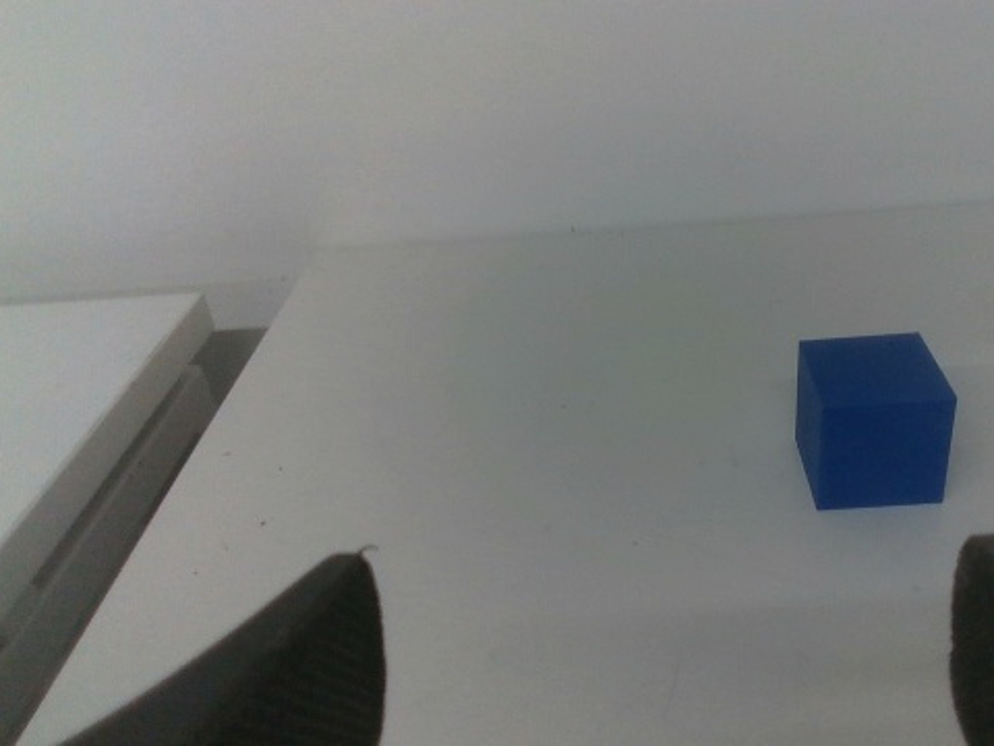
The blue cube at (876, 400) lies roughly 10 inches from the fingertips.
